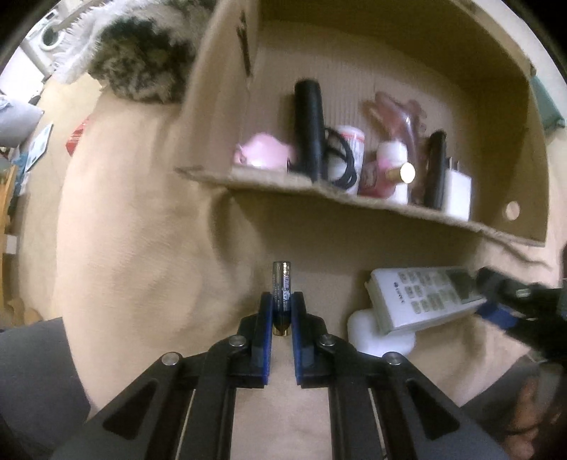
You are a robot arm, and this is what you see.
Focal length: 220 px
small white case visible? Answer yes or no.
Yes
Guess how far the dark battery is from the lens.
0.114 m
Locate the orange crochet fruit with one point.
The camera can't see the orange crochet fruit from here.
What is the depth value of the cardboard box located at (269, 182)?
0.058 m
